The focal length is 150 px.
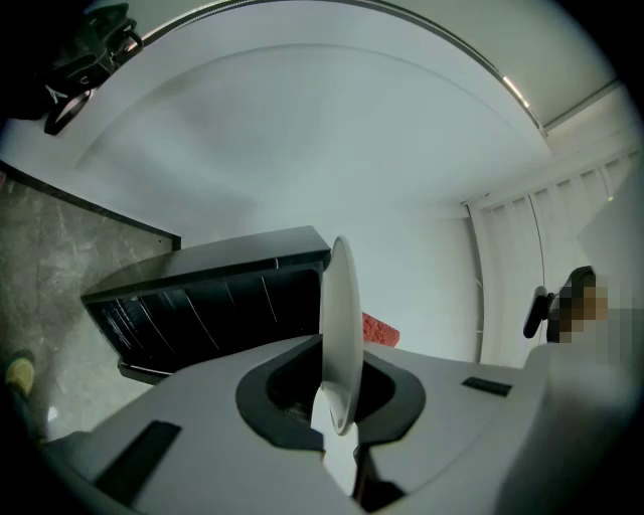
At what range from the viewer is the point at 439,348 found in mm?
1085

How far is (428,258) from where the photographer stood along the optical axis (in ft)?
3.81

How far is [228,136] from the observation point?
0.35 m

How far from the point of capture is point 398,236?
1137 millimetres

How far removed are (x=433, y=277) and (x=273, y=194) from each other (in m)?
1.37

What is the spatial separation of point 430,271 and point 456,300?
461 mm

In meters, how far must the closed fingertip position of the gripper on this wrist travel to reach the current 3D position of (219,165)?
0.66

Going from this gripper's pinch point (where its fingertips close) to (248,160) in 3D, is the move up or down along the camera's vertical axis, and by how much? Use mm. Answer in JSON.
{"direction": "up", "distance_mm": 414}

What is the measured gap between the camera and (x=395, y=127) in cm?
41.8

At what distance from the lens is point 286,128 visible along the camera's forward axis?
381mm

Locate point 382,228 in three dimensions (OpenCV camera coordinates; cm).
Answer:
(45.0, -22.2, 112.2)

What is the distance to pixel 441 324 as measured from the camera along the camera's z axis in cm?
111.4

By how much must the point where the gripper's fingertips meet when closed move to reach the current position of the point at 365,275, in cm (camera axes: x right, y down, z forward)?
(29.1, 7.5, 96.8)

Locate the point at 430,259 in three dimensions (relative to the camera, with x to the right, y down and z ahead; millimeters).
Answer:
(913, 14, 1163)

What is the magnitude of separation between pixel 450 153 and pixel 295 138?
2.464ft

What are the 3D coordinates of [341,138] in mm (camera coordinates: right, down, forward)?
(61, -427, 460)

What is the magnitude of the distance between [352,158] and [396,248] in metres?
0.79

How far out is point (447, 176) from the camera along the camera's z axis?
30.07 inches

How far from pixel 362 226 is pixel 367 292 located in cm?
48.5

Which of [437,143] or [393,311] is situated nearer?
[437,143]

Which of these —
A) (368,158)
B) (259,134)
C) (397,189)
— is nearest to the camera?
(259,134)

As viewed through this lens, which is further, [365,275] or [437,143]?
[365,275]

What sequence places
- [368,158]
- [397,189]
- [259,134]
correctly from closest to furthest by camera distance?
[259,134], [368,158], [397,189]

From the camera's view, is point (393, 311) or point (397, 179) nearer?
point (397, 179)

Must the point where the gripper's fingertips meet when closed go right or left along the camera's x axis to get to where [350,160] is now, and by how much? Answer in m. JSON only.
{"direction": "right", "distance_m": 0.105}

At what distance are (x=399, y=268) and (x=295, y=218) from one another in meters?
0.88

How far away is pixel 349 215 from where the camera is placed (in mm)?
1093
